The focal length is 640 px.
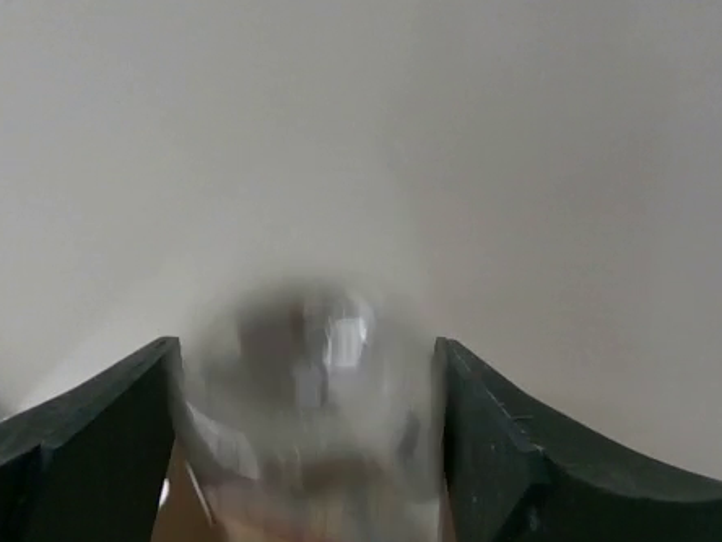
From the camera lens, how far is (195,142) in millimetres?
340

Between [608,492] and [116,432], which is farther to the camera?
[116,432]

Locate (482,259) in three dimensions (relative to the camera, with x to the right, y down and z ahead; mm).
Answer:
(58, -5, 311)

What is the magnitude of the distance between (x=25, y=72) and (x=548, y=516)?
15.41 inches

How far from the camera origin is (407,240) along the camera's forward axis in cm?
32.3

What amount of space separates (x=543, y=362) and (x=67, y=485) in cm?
28.3

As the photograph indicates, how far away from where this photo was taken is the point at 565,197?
0.28 meters

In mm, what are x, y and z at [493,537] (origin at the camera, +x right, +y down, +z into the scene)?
(19, 39, 94)

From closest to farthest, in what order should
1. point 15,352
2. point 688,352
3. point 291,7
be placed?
point 291,7
point 688,352
point 15,352

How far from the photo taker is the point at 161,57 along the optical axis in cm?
31.6

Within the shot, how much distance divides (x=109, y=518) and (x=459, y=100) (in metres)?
0.22

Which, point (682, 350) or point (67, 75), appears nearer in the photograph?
point (682, 350)

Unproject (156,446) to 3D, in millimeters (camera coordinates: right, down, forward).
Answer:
(-42, 36, 129)

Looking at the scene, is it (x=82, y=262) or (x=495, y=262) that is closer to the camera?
(x=495, y=262)

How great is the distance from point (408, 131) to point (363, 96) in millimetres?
25

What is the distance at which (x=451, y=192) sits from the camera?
296 mm

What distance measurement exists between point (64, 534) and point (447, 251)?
0.25 metres

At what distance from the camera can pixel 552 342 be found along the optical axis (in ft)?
1.06

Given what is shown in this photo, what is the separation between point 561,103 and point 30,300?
0.47 metres

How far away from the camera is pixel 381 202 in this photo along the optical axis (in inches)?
12.40

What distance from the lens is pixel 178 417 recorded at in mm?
138

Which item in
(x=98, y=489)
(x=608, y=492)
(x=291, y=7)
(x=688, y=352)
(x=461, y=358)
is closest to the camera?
(x=608, y=492)

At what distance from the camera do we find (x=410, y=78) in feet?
0.89
